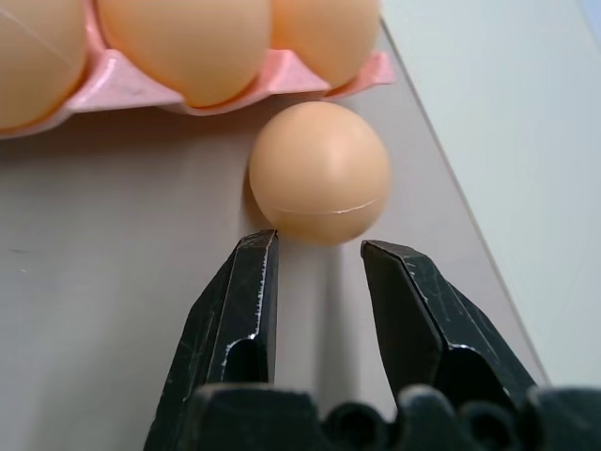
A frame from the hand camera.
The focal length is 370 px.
Q1. depth check: point column 446, row 375 vs point column 473, row 225, which is farther
A1. point column 473, row 225

Q2. If I'm looking through this camera, how far away is point column 96, row 437? I need it in inches. Roughly is fine. Digits only.
A2. 3

Q3. Could you check if point column 16, row 349 is closer to the camera than 7.3 inches? Yes or no?
A3. yes

Q4. Estimate the distance that separates point column 473, row 225 and point column 16, row 349. I need it in inches. Roughly is fine. Digits only.
A4. 7

Q5. Point column 338, row 288 is how far from the camera? I need it in inches. Roughly is fine. Digits only.
A5. 5

Q6. Point column 205, row 226 or point column 417, row 92: which one is nearer the camera?
A6. point column 205, row 226

